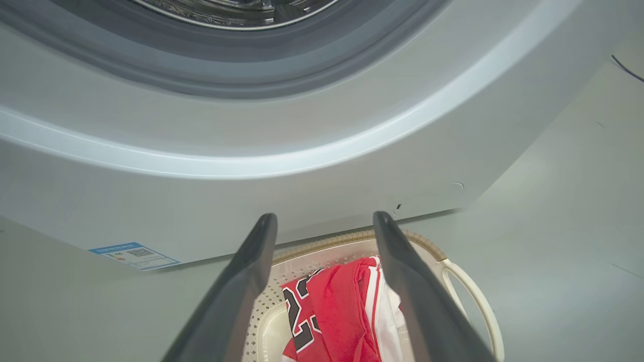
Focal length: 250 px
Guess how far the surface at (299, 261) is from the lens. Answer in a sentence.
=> The surface at (299, 261) sits 29.8 cm from the camera.
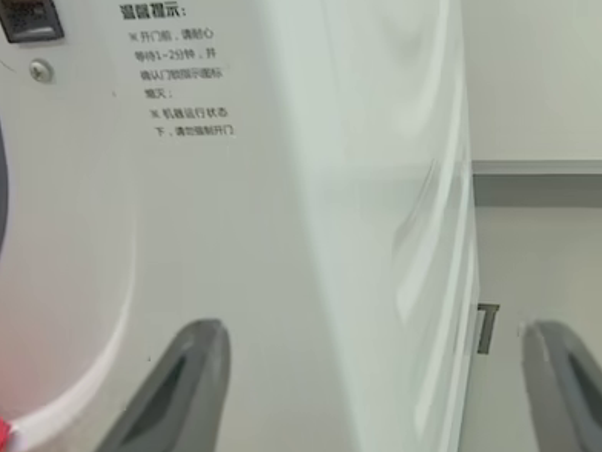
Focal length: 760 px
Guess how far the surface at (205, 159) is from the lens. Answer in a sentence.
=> The surface at (205, 159) sits 27.9 cm from the camera.
